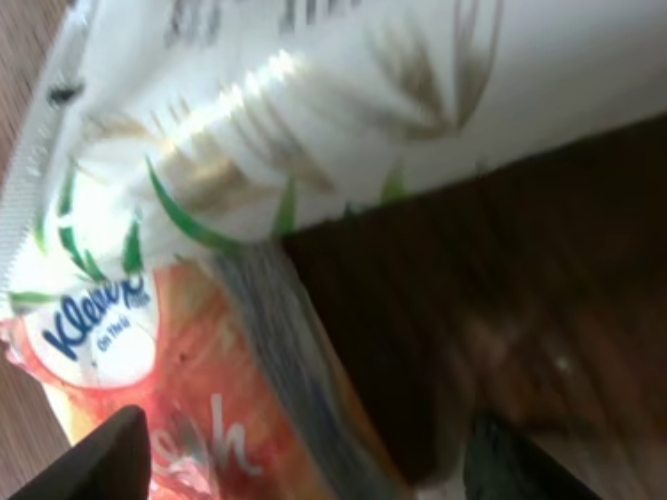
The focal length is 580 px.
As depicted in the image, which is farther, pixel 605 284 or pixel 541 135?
pixel 605 284

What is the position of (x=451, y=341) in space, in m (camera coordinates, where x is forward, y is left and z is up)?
(0.103, -0.021, -0.016)

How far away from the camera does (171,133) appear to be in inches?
2.49

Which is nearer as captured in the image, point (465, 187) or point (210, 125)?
point (210, 125)

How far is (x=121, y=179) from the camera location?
2.60 inches

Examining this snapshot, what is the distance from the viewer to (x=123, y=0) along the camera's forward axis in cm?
8.4

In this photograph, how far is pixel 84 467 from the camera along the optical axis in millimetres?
72

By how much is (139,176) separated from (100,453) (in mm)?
38

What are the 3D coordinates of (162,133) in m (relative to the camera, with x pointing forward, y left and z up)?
(0.064, 0.019, 0.013)

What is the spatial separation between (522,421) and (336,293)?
0.039 meters

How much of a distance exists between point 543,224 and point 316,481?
0.176 ft

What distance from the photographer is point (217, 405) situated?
87 millimetres

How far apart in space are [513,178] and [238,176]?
52mm

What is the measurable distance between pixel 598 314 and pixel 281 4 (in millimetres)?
71

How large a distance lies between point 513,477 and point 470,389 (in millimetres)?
30

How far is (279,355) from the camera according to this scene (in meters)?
0.091

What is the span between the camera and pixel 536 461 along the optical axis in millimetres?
76

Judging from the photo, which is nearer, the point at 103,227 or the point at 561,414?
the point at 103,227

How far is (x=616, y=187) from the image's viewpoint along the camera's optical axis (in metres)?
0.091

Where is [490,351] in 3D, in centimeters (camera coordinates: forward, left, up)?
(10.2, -2.7, -1.7)

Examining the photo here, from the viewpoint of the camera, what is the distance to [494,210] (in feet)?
0.318
